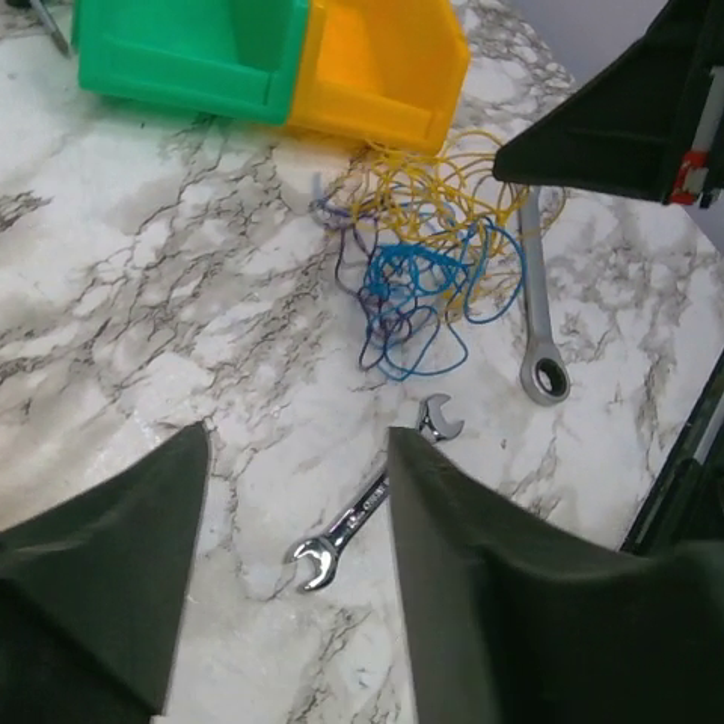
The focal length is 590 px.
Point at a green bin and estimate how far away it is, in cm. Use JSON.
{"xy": [187, 41], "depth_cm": 38.7}
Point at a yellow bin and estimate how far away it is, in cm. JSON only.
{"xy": [385, 64], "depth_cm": 46.0}
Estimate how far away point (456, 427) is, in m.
0.363
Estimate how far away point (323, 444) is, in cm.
32.3
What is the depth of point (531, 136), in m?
0.273
